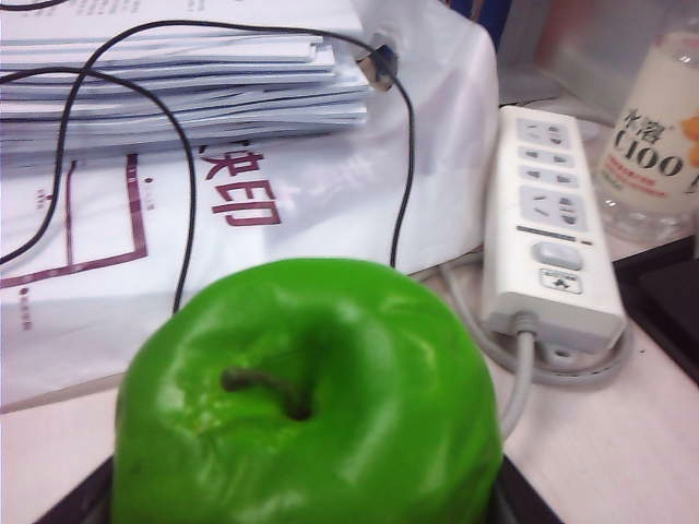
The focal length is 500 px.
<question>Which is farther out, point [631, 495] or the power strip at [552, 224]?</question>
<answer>The power strip at [552, 224]</answer>
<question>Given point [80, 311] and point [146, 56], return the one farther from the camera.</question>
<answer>Point [146, 56]</answer>
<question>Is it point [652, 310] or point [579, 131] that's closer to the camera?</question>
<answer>Point [652, 310]</answer>
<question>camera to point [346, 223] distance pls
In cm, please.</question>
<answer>Approximately 25.5 cm</answer>
